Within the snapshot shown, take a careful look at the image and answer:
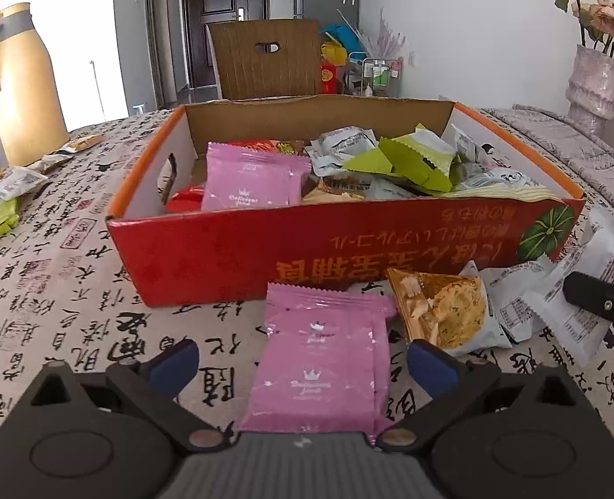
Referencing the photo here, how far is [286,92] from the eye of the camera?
108.5cm

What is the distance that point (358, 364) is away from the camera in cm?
13.9

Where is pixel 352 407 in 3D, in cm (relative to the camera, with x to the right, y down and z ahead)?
(1.8, 6.3, 12.0)

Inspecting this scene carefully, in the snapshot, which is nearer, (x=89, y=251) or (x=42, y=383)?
(x=42, y=383)

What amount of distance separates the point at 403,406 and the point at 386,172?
0.181 meters

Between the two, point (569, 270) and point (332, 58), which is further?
point (332, 58)

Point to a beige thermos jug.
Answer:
(23, 84)

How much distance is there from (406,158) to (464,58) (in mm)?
1351

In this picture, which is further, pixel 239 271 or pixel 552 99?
pixel 552 99

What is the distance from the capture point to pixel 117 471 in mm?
41

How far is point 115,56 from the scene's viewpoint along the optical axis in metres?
1.945

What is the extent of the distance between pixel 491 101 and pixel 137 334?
1344 millimetres

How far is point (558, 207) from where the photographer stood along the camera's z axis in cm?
18.2

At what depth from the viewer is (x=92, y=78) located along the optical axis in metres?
1.996

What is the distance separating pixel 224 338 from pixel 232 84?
3.403 feet

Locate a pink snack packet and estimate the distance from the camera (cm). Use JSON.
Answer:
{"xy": [323, 363], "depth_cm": 14.0}

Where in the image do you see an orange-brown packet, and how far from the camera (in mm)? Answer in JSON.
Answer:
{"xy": [442, 305], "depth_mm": 162}

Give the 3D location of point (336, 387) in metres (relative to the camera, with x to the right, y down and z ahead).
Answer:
(0.012, 0.057, 0.128)

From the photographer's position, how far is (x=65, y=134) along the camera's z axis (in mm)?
474

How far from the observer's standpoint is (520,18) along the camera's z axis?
73.5 centimetres
